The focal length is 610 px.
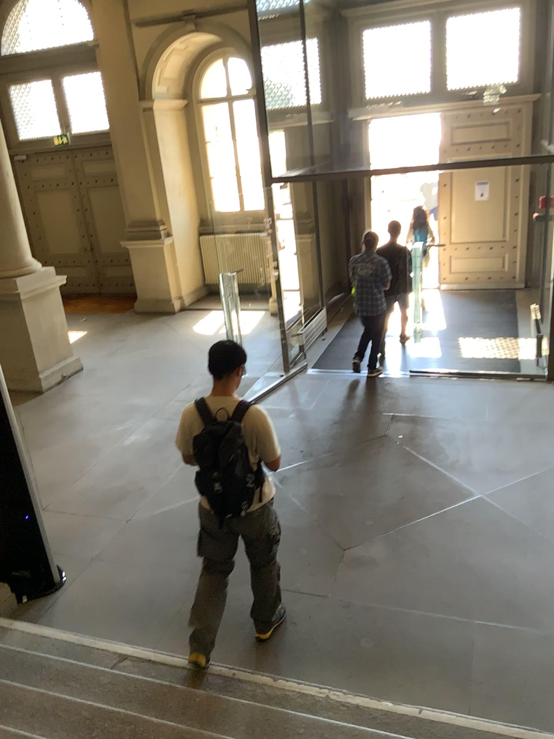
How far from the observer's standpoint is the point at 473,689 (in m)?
3.14

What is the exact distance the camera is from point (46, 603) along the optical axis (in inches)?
158

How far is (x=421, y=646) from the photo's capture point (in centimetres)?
346

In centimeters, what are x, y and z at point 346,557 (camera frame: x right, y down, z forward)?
(49, 135, 423)

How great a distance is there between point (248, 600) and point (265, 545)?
71 centimetres

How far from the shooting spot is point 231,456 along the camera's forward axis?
2.97 metres

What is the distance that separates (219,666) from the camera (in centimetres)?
328

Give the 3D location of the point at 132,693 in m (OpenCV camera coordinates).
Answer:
(-0.69, 1.60, 2.95)

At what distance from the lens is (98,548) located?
14.9ft

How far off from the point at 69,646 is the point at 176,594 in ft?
2.76

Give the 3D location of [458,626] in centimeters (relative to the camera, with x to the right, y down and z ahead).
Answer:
(107, 154, 357)

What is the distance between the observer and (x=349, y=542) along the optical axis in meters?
4.38

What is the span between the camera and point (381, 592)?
3.90 m

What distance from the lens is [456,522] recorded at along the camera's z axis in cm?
446
